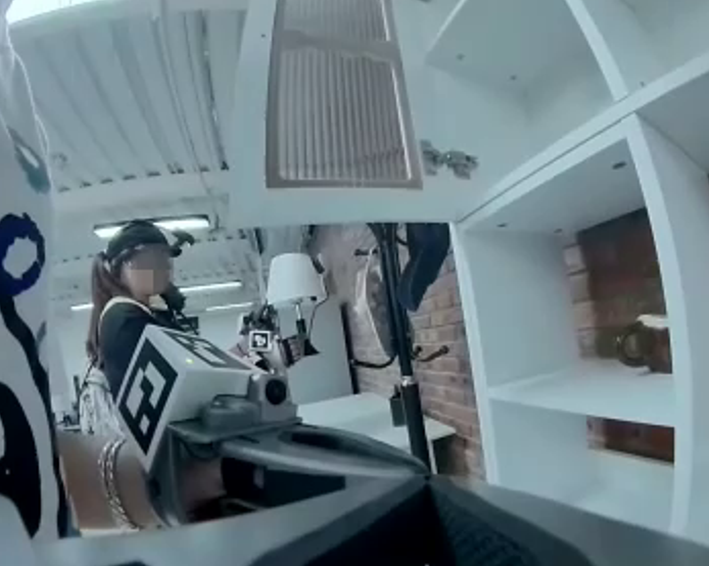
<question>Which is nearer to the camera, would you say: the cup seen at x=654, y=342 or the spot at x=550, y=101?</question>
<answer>the cup seen at x=654, y=342</answer>
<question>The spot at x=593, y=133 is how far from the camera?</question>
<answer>approx. 8.3in</answer>
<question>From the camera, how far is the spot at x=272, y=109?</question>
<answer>approx. 16.6in</answer>
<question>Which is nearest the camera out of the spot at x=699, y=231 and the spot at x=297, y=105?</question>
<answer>the spot at x=699, y=231</answer>
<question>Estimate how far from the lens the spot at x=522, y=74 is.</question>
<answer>approx. 19.8in</answer>
